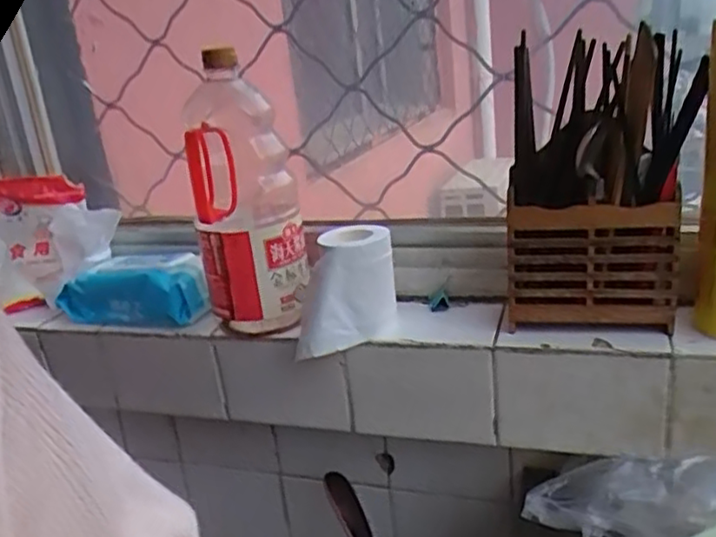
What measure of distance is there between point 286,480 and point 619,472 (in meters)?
0.448

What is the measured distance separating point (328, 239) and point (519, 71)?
242mm

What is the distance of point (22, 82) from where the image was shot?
0.851 metres

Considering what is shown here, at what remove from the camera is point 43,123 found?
87.7 centimetres

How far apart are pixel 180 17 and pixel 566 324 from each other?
1.996 ft

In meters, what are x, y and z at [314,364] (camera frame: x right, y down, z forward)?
(-0.046, 0.100, 0.694)

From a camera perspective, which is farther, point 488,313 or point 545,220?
point 488,313

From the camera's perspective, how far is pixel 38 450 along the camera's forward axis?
23.1 cm

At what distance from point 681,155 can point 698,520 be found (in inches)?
12.28

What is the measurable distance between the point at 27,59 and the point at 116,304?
0.350 metres

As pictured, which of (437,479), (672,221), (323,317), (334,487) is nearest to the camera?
(672,221)

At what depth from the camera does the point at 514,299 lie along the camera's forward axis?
2.086 ft

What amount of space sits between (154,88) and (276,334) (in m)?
0.417

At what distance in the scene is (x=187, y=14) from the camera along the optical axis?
84.4cm

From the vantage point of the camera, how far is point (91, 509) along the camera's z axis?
0.250m

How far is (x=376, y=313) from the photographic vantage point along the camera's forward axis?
2.163 feet

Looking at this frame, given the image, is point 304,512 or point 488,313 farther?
point 304,512

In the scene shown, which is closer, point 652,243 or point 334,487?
point 652,243

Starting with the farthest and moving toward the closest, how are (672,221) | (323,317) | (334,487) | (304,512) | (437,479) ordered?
(304,512) → (437,479) → (334,487) → (323,317) → (672,221)

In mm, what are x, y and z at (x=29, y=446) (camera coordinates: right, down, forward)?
(-112, 61, 227)

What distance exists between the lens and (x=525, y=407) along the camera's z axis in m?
0.622

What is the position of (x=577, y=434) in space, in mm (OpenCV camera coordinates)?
(202, 153, 612)

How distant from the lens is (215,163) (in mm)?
670
